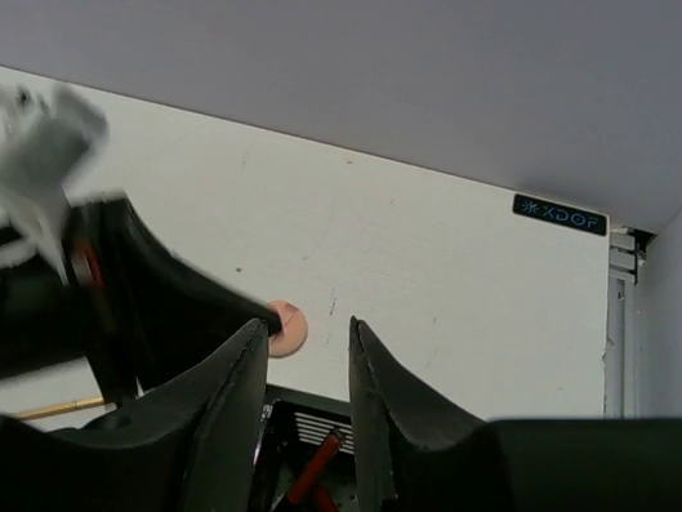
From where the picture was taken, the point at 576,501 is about 3.1 centimetres away.
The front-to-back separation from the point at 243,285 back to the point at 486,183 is 9.7 centimetres.
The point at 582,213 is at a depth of 61.5 centimetres.
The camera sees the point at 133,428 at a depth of 6.9 centimetres.
